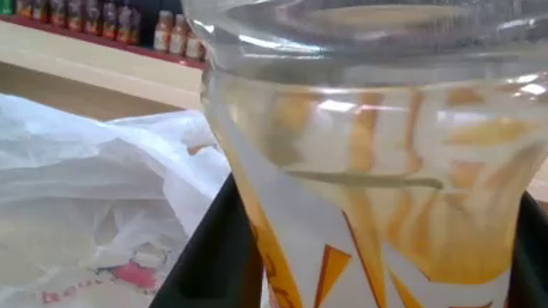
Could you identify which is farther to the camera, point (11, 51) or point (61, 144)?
point (11, 51)

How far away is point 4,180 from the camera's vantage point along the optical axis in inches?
17.68

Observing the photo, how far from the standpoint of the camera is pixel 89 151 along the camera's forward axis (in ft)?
1.412

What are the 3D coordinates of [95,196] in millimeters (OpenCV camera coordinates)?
(-184, 45, 505)

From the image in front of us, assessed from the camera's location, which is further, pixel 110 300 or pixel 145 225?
pixel 145 225

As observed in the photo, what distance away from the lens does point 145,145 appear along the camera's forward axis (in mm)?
393

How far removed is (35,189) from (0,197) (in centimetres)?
2.9

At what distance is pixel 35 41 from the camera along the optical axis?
553 millimetres

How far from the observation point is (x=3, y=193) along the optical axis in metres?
0.460

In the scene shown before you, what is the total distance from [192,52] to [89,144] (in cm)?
153.0

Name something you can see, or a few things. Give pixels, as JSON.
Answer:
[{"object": "bottle", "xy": [393, 206]}]

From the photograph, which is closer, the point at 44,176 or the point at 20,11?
the point at 44,176

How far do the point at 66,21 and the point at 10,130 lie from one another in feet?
5.645

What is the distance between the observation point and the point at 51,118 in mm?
411

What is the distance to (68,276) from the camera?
44.5 centimetres

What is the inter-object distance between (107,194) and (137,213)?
0.039 meters

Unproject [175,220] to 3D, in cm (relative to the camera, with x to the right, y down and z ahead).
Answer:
(-10.6, 7.4, 52.0)

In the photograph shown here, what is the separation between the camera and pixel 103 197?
0.512 meters
